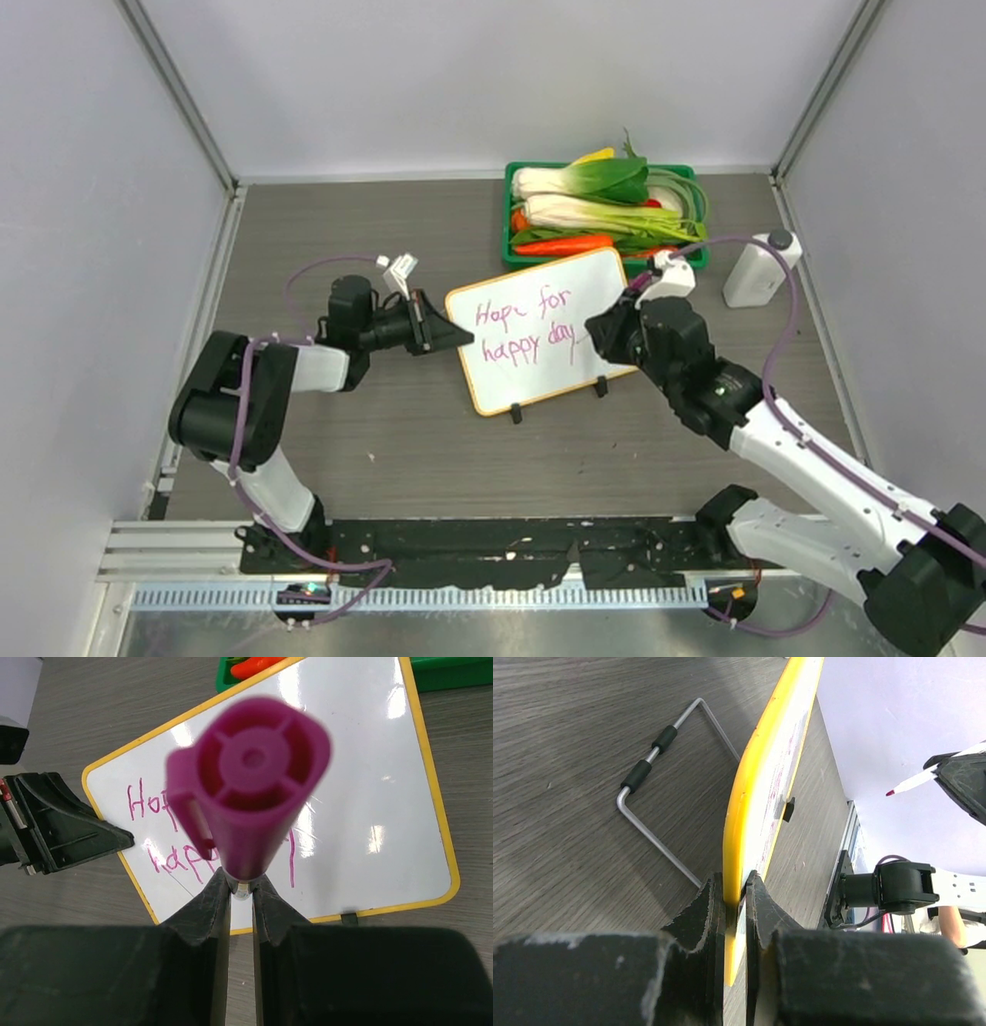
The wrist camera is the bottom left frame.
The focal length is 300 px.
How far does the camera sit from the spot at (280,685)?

Around 8.4 in.

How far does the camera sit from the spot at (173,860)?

Around 11.9 in.

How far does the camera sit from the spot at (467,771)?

Around 10.6 in.

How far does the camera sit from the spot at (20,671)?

Around 27.1 in.

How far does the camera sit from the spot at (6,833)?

Around 11.2 in.

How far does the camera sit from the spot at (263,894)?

Around 4.2 in.

